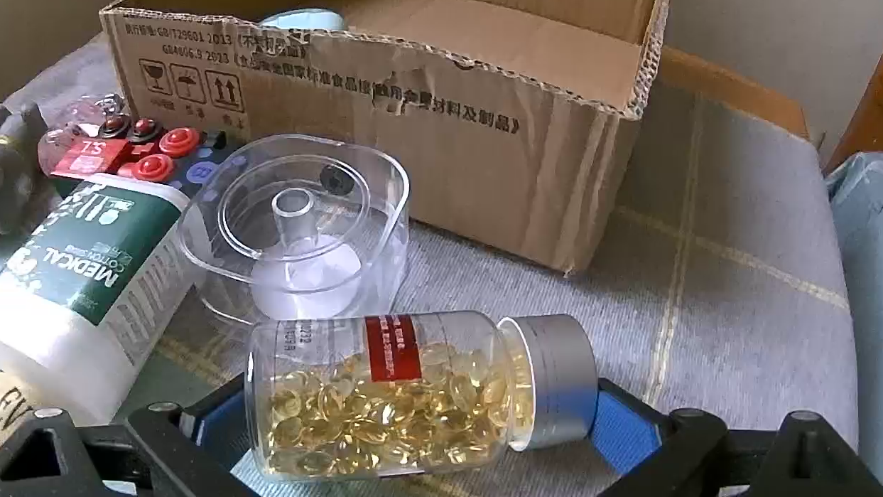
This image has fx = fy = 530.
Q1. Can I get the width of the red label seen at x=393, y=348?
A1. 1.2 cm.

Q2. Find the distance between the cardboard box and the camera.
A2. 34.5 cm.

